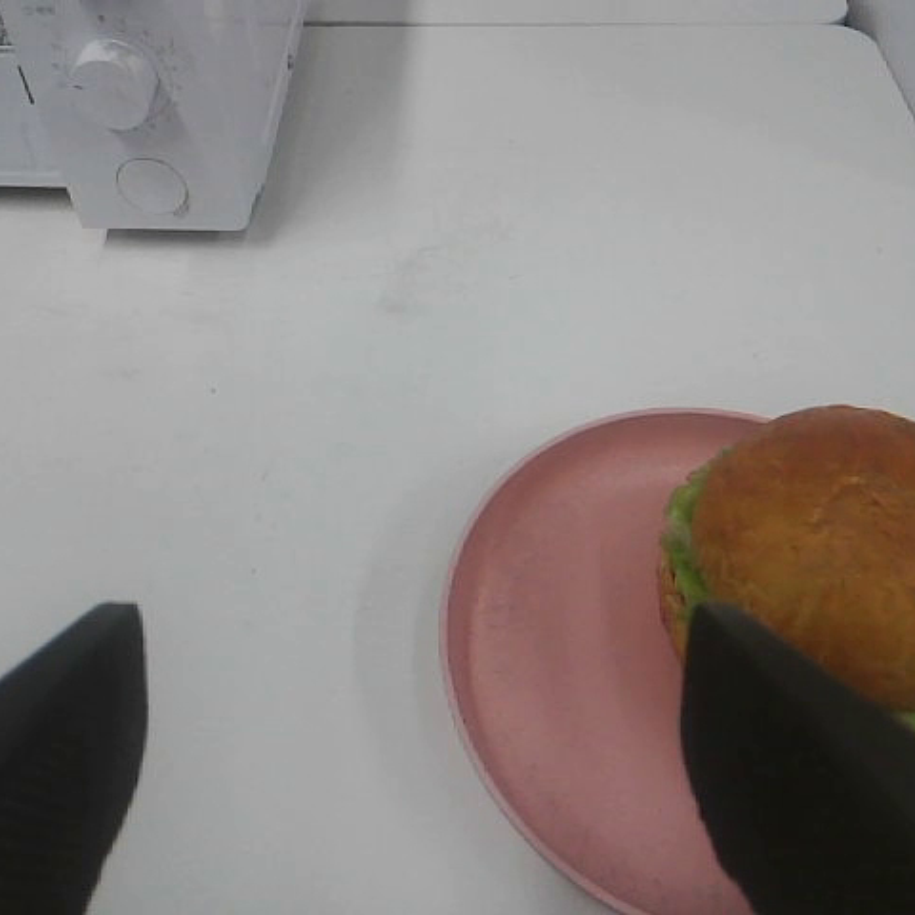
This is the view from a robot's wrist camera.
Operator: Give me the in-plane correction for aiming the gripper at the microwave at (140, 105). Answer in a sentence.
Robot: The alignment correction needed for the microwave in the end effector's frame is 12.1 cm left and 5.0 cm up.
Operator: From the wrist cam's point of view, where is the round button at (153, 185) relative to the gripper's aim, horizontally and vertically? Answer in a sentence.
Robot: To center the round button at (153, 185) on the tool axis, the gripper moves 12.9 cm left and 0.9 cm up.
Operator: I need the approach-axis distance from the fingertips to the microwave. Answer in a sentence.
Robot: The along-axis distance from the fingertips to the microwave works out to 36.7 cm.
